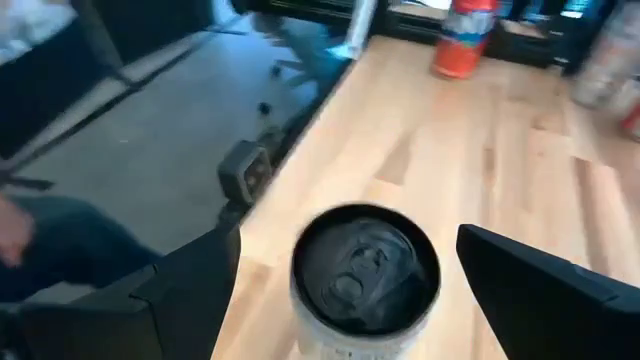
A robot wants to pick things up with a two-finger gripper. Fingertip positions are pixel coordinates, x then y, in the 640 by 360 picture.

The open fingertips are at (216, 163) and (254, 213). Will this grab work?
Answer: Yes

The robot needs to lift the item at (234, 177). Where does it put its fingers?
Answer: [[213, 171], [281, 181]]

